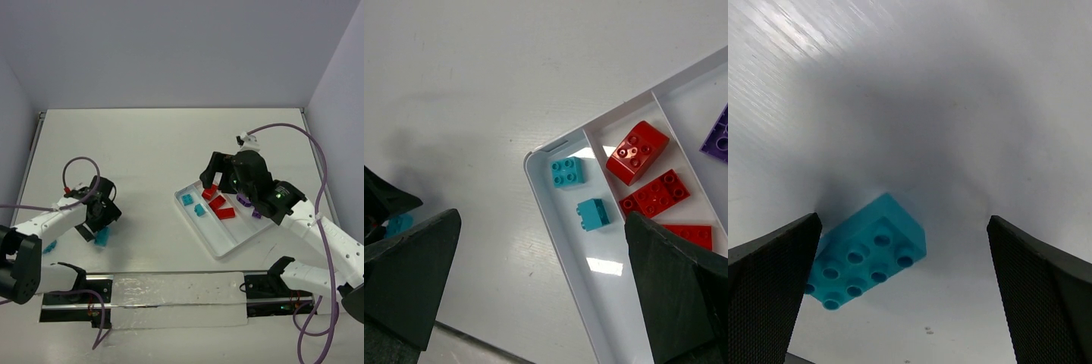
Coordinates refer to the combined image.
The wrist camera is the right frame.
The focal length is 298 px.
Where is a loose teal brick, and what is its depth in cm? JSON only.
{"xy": [866, 254], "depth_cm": 12.8}
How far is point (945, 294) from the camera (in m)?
0.180
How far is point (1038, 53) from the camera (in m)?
0.112
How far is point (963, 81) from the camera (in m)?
0.117
